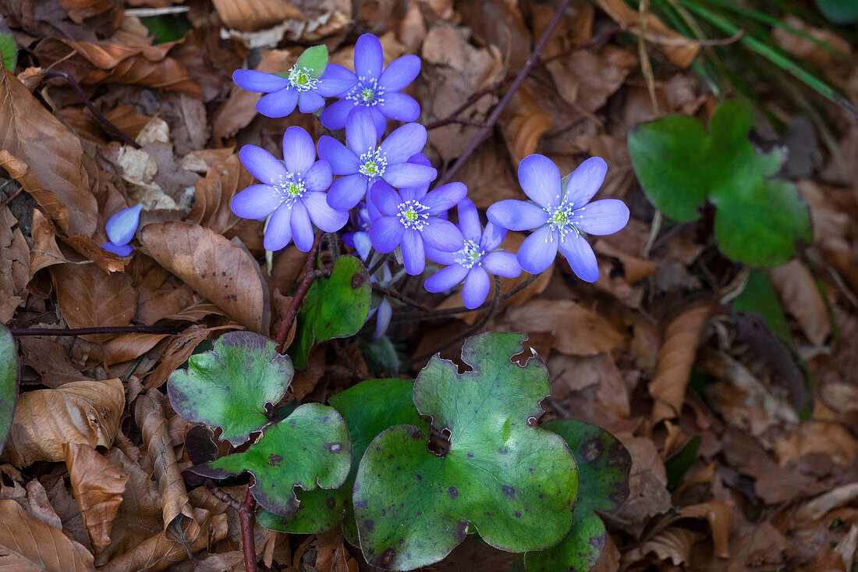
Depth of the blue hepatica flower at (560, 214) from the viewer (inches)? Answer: The camera is 6.5 in from the blue hepatica flower at (560, 214).
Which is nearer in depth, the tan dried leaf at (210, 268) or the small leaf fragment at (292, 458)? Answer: I'd say the small leaf fragment.
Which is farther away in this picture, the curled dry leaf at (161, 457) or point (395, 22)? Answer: Point (395, 22) is further away.
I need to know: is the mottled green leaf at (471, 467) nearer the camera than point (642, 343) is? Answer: Yes.
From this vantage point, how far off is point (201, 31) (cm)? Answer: That's 23.4 cm.
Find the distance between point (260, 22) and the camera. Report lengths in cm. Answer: Depth: 23.4 cm.
